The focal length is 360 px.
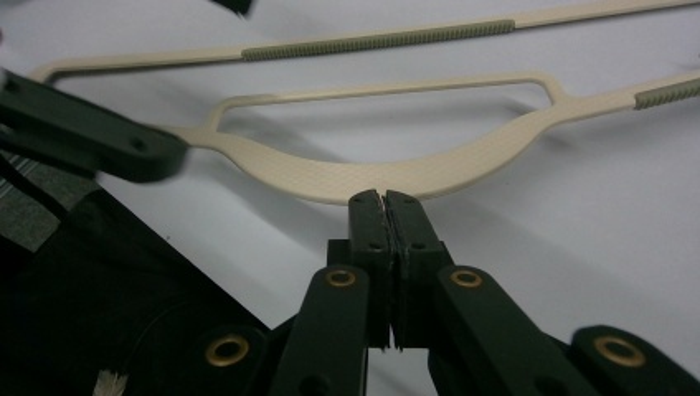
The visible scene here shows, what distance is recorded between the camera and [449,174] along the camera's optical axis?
106 mm

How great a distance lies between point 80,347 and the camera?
0.226m

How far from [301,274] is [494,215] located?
8.2cm

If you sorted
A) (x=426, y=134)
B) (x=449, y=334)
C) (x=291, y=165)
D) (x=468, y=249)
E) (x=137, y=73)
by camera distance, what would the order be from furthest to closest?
(x=137, y=73), (x=426, y=134), (x=468, y=249), (x=291, y=165), (x=449, y=334)

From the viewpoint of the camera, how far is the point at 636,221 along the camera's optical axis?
136 mm

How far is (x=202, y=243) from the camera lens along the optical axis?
160 mm

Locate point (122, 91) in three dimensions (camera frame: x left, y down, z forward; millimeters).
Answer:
(133, -62, 210)

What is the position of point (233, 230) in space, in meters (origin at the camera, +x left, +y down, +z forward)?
(0.052, 0.015, 0.160)

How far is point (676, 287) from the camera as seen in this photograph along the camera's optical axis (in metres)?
0.125

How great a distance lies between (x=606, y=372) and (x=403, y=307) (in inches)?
1.38

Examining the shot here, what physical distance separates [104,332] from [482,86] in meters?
0.267

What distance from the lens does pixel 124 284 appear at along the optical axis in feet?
0.795

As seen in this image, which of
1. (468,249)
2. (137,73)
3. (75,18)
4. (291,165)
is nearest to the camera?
(291,165)

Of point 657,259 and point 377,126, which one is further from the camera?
point 377,126

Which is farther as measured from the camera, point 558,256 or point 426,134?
point 426,134

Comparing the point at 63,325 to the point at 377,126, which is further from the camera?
the point at 63,325

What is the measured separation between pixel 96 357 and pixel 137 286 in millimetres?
46

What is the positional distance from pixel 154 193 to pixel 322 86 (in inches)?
3.94

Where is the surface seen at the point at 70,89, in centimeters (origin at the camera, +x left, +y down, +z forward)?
(17.0, -6.6, 21.7)

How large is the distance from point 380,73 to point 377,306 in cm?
14.3

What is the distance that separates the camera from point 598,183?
5.68 inches

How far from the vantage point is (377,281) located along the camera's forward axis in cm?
7.3

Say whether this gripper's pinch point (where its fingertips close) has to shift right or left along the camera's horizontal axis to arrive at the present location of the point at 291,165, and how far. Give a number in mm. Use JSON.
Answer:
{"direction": "left", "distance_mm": 28}

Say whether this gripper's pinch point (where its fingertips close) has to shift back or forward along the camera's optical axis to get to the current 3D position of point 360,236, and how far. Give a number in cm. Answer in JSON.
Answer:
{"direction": "back", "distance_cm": 3.6}

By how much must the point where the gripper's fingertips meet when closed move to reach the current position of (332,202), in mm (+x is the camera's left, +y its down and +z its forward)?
(14, -5, -4)

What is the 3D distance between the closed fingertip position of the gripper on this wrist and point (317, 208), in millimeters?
50

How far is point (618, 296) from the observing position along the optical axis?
126 mm
